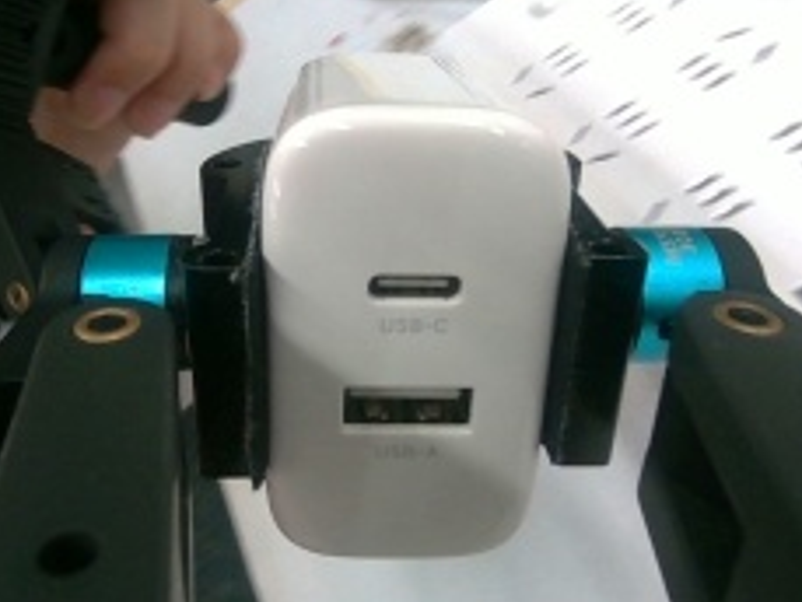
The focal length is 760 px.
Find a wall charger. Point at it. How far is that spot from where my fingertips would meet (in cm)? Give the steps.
Where the fingertips would meet: pixel (381, 285), depth ~ 11.2 cm
Wall charger: pixel (415, 337), depth ~ 8.4 cm
Ahead = object depth - fingertip depth = 8.4 - 11.2 = -2.8 cm
Right of the fingertips ~ 0.2 cm
Down from the fingertips ~ 0.4 cm
Total distance = sqrt(ahead**2 + right**2 + down**2) = sqrt((-2.8)**2 + 0.2**2 + 0.4**2) = 2.8 cm
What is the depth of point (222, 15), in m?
0.217
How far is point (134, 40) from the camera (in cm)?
18.7
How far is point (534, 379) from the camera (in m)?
0.086
